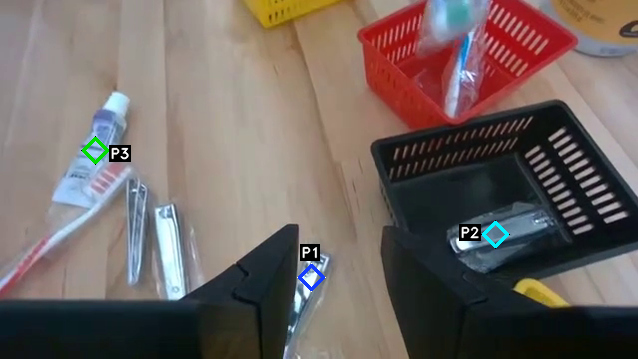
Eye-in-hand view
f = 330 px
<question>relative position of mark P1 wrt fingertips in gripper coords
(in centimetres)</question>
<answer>1.4 centimeters left, then 8.8 centimeters down, then 9.4 centimeters forward</answer>
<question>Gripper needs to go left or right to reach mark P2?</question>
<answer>right</answer>
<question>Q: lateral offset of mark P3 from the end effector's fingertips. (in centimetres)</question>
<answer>19.2 centimeters left</answer>
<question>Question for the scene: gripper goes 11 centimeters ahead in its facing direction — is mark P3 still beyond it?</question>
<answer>yes</answer>
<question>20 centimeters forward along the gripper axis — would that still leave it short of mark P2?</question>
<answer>no</answer>
